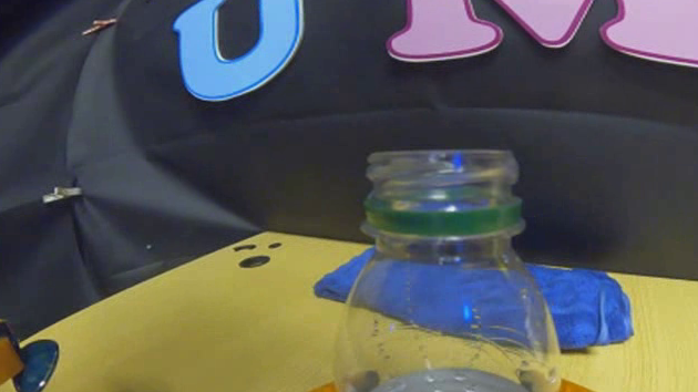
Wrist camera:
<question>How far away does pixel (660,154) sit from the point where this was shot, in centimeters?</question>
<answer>Roughly 29.8 centimeters</answer>
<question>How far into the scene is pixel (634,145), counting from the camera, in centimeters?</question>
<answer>Roughly 31.3 centimeters</answer>
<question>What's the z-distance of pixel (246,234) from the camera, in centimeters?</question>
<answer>Roughly 75.7 centimeters</answer>
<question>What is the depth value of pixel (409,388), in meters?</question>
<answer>Roughly 0.076 meters</answer>
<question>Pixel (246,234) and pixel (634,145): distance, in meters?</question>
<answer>Roughly 0.705 meters</answer>
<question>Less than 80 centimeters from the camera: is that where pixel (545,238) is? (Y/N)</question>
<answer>Y</answer>
